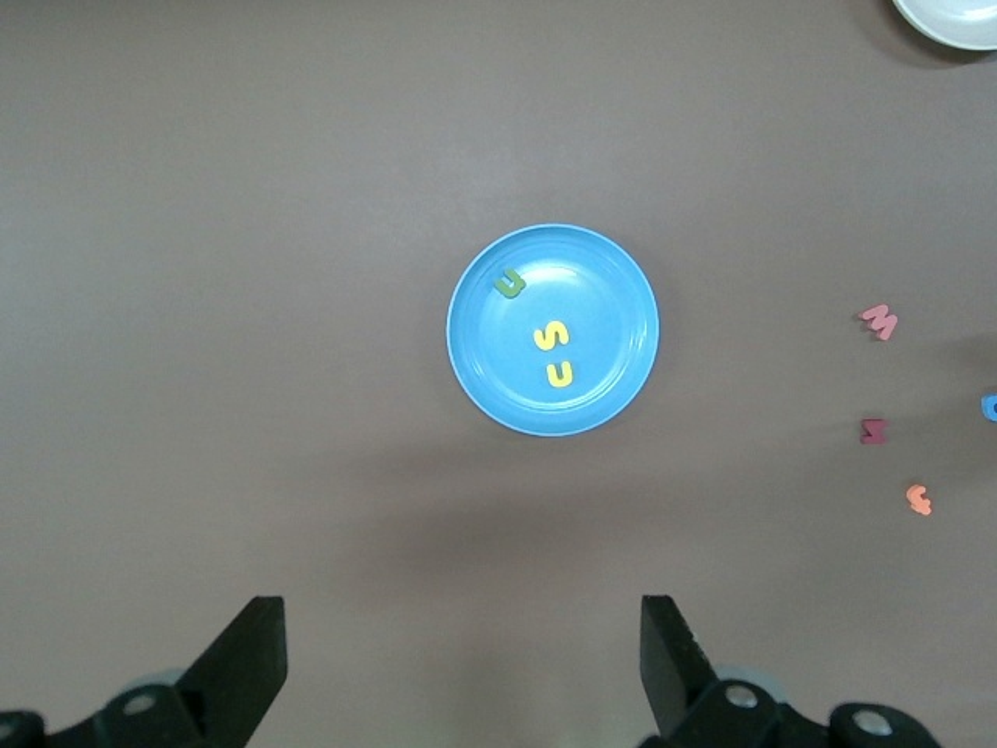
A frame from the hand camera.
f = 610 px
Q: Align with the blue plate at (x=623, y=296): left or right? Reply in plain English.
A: Hmm, right.
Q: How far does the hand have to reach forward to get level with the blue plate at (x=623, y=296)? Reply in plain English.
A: I'd say 41.7 cm.
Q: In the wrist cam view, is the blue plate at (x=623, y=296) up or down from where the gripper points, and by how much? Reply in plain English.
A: About 10.5 cm up.
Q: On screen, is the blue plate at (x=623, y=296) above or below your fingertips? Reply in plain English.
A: The blue plate at (x=623, y=296) appears above the fingertips in the image.
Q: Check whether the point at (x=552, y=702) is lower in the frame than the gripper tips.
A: Yes.
